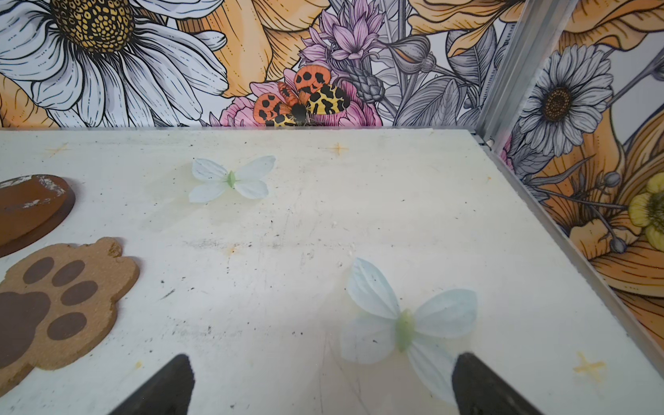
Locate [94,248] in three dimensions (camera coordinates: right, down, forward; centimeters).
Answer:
(-21.1, 3.4, 22.9)

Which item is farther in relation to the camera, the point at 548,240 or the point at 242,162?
the point at 242,162

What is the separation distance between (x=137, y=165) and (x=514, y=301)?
0.427m

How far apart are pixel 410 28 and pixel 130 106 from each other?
1.415 ft

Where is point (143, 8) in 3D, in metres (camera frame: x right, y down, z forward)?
(-0.238, -0.235, 0.337)

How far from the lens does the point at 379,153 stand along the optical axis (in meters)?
0.368

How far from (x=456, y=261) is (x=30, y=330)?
335 millimetres

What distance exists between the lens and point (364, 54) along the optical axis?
389 mm

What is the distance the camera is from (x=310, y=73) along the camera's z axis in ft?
1.315

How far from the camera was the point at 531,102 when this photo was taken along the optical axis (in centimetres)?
39.6

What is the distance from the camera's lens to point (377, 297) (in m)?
0.216

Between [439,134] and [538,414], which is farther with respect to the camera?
[439,134]

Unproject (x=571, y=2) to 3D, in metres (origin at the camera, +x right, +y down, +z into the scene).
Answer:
(0.280, -0.225, 0.333)

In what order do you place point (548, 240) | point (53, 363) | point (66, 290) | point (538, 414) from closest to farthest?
1. point (538, 414)
2. point (53, 363)
3. point (66, 290)
4. point (548, 240)

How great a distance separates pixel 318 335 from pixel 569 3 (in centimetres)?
44.9

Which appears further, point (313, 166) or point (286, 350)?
point (313, 166)

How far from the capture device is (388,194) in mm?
308

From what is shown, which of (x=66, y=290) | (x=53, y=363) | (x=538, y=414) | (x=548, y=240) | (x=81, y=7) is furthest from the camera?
(x=81, y=7)

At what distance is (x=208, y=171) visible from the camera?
32.7 centimetres

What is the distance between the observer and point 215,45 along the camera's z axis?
0.369 metres

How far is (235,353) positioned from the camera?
7.12 inches

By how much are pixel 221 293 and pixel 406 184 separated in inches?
8.95

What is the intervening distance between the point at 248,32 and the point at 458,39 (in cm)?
29.0
